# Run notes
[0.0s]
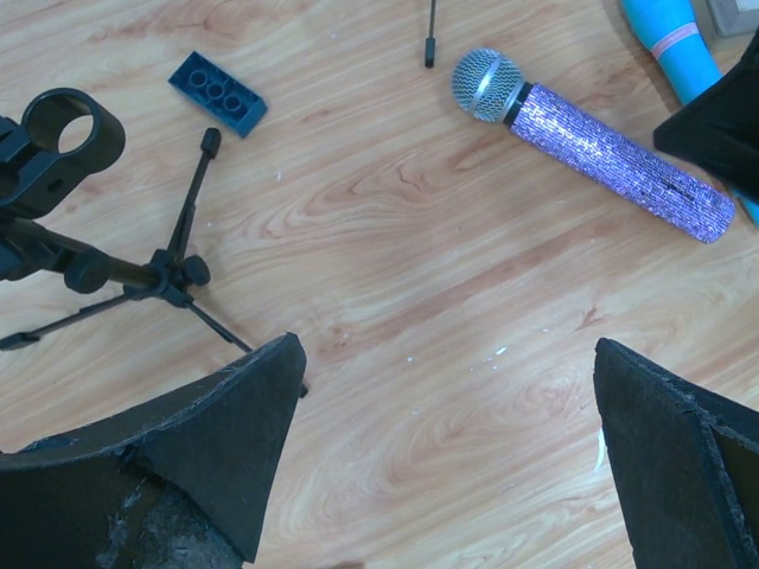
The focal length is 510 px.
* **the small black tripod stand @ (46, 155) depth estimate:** 19.6 centimetres
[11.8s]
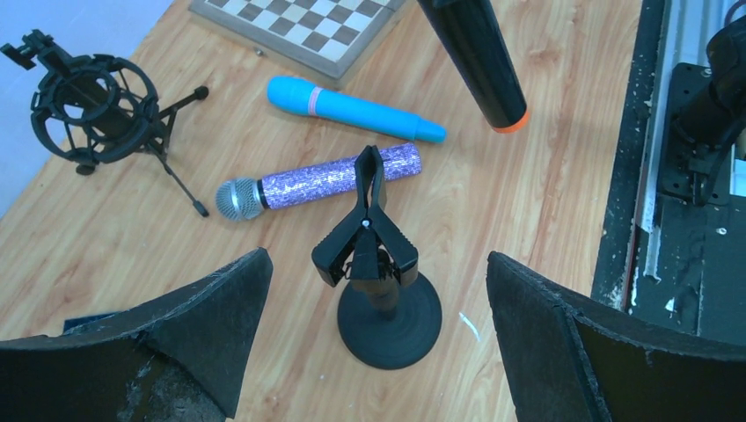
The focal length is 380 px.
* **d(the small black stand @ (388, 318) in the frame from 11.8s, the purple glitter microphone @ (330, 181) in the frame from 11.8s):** 16.6 centimetres
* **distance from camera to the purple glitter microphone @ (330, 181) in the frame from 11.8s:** 43.6 centimetres
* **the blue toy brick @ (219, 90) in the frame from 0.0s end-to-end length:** 7.2 centimetres
